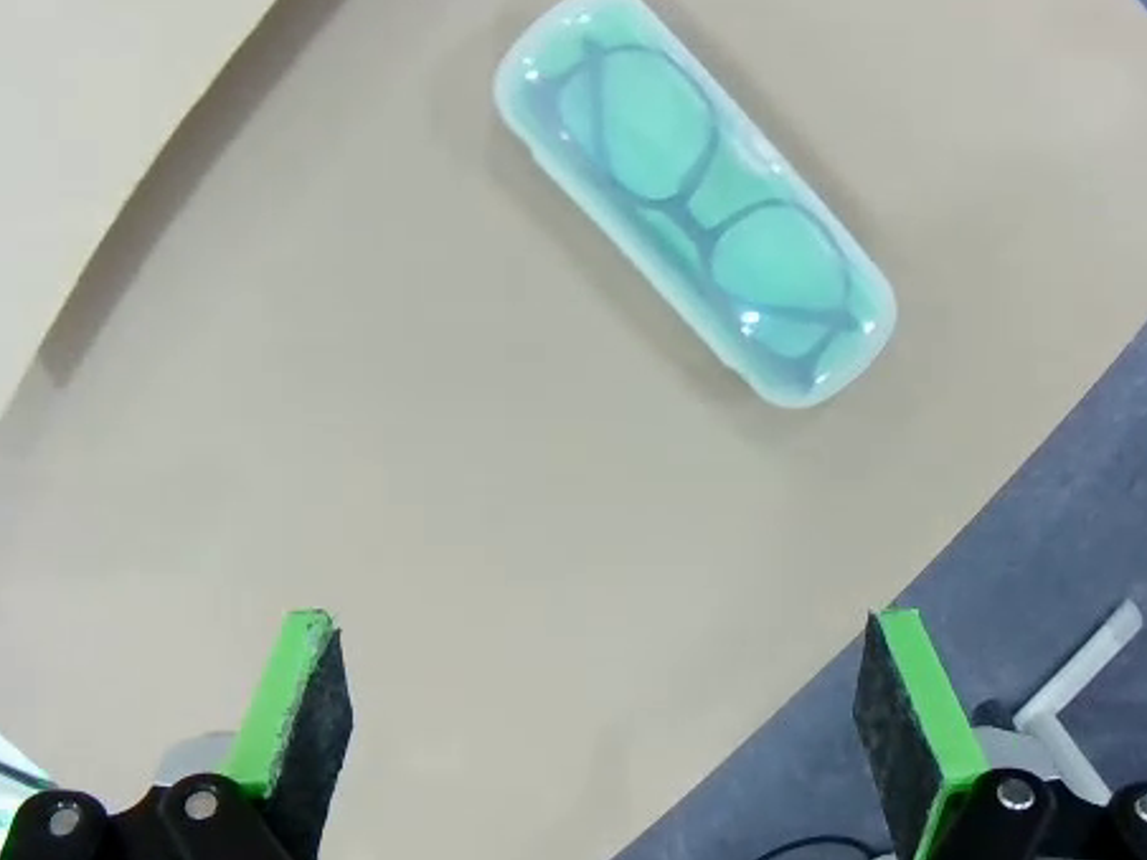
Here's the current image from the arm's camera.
[request] Actual length of the mint green case @ (x=612, y=105), please. Answer in inches. Roughly is fine. Reply in plain English.
[reply] The actual length of the mint green case @ (x=612, y=105) is close to 6 in.
